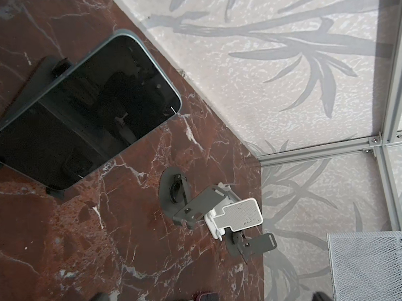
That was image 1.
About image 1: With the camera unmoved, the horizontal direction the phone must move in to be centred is right.
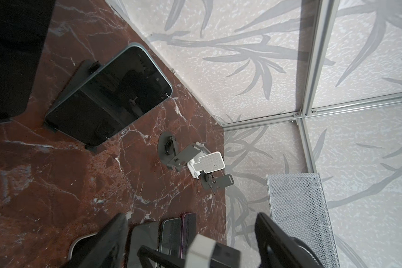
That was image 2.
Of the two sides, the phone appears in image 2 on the left.
